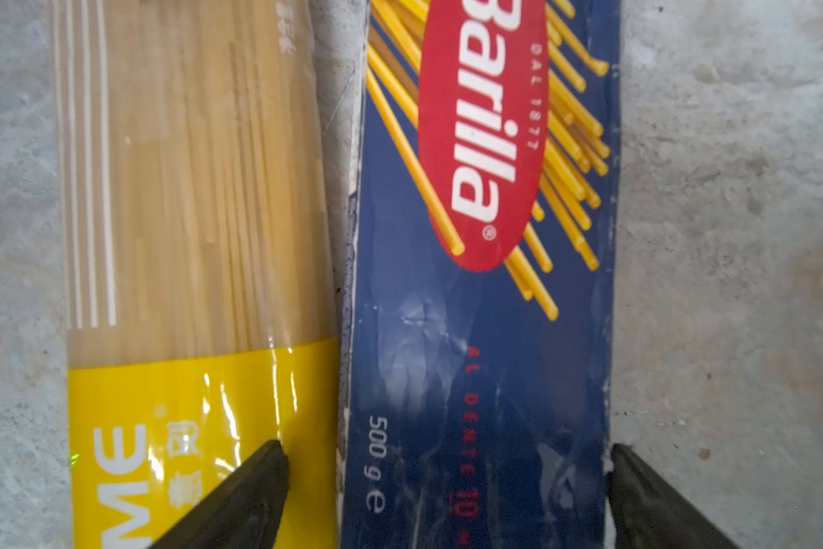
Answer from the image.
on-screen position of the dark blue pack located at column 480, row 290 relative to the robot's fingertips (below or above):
above
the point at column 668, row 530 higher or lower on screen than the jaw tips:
lower
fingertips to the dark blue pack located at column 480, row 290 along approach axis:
1.4 cm
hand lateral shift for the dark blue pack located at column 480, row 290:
0.9 cm to the right
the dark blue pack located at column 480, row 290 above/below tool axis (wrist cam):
4.2 cm up
